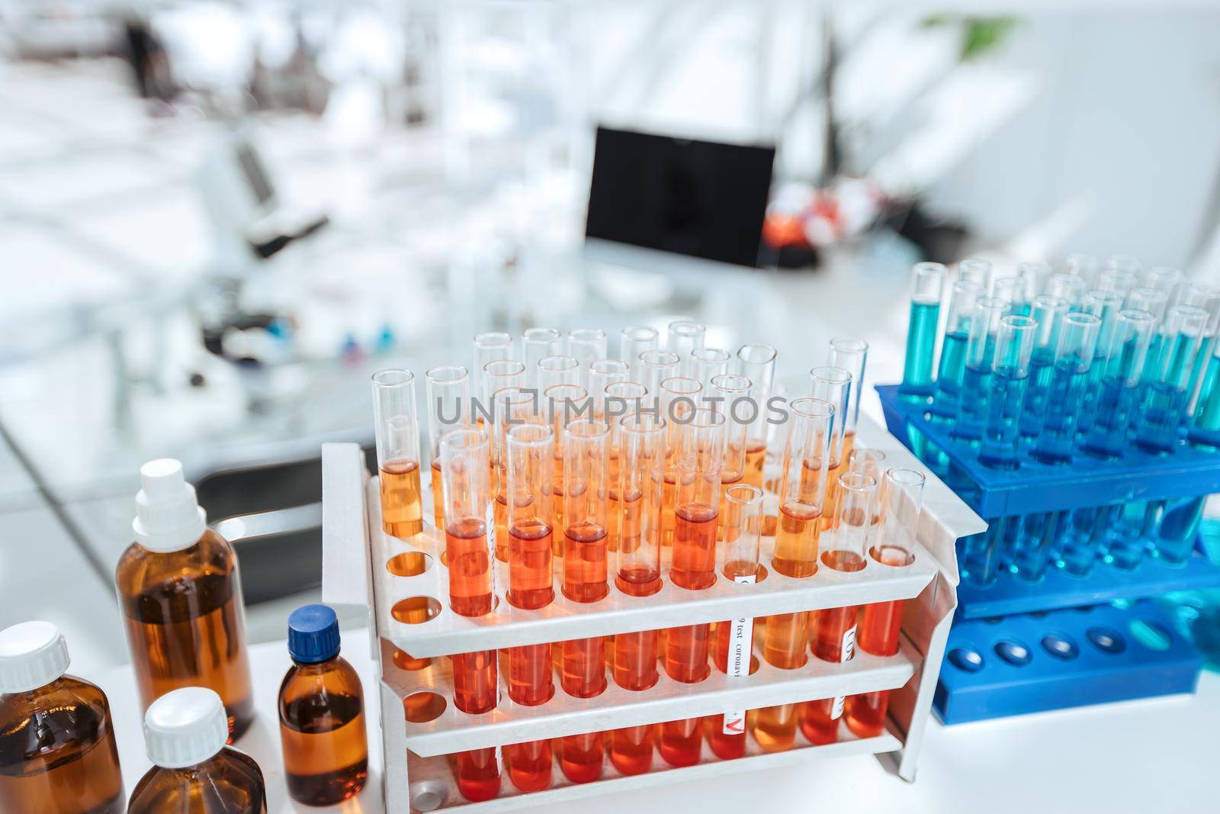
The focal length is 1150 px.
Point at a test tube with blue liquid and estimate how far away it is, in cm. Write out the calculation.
Pixel: (1006, 392)
Opposite edges: (996, 468), (1019, 315)
Size in the image = √((1019 - 996)² + (468 - 315)²) = 155 px
Actual size ≈ 6.9 cm
Depth = focal length × actual size / size in the image = 1150 × 6.9 / 155 = 51.2 cm
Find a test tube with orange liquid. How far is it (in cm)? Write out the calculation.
Pixel: (470, 591)
Opposite edges: (463, 429), (481, 799)
Size in the image = √((481 - 463)² + (799 - 429)²) = 370 px
Actual size ≈ 14.0 cm
Depth = focal length × actual size / size in the image = 1150 × 14.0 / 370 = 43.5 cm
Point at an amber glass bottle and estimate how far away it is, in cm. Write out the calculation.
Pixel: (183, 600)
Opposite edges: (152, 463), (229, 738)
Size in the image = √((229 - 152)² + (738 - 463)²) = 286 px
Actual size ≈ 11.3 cm
Depth = focal length × actual size / size in the image = 1150 × 11.3 / 286 = 45.4 cm
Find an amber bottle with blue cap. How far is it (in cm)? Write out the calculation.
Pixel: (321, 713)
Opposite edges: (311, 606), (329, 803)
Size in the image = √((329 - 311)² + (803 - 606)²) = 198 px
Actual size ≈ 7.7 cm
Depth = focal length × actual size / size in the image = 1150 × 7.7 / 198 = 44.7 cm
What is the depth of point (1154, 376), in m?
0.54
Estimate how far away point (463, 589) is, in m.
0.43
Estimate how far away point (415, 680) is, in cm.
44.6
